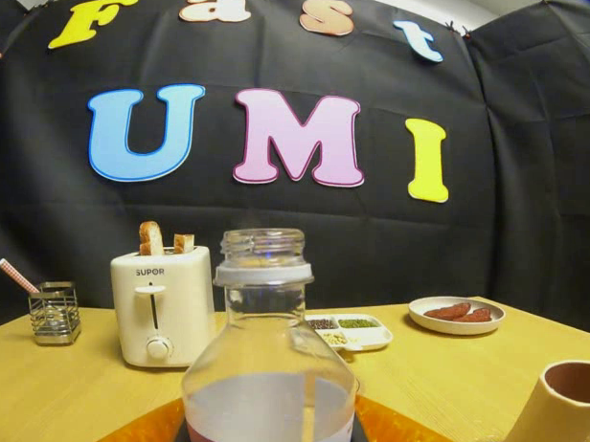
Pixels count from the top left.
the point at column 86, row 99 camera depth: 61.1 centimeters
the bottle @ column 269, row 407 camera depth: 7.6 centimeters
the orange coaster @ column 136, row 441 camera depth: 7.3 centimeters
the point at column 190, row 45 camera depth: 70.3 centimeters
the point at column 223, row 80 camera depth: 72.5 centimeters
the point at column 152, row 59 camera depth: 66.9 centimeters
